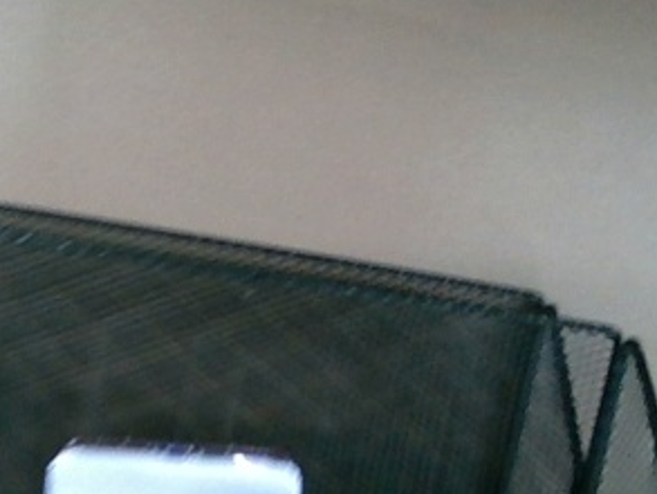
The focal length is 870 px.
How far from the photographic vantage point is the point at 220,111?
31.8 centimetres

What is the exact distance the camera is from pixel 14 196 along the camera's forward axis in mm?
307

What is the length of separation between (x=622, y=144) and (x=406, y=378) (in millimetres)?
120

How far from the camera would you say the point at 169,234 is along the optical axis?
0.318 m

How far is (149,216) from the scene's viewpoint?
12.46 inches

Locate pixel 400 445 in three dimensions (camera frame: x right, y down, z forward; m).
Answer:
(0.027, 0.077, 0.342)

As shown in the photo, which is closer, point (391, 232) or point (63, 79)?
point (63, 79)

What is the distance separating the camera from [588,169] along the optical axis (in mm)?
344

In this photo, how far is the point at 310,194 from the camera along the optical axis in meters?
0.326

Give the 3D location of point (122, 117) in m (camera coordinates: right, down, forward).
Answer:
(-0.076, -0.047, 0.311)

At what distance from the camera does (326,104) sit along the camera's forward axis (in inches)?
12.76

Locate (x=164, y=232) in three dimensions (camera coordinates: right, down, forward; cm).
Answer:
(-6.1, -0.5, 31.8)

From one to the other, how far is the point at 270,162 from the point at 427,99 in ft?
0.206

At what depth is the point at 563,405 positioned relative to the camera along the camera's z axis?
334 millimetres

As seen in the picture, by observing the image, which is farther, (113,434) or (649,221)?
(649,221)

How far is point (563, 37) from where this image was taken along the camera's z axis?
337 mm

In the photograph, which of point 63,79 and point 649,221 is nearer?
point 63,79

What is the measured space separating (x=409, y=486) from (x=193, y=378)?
0.310ft

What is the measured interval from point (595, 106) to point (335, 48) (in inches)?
3.96

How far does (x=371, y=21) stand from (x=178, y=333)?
0.444 ft

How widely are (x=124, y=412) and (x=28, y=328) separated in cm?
4.8
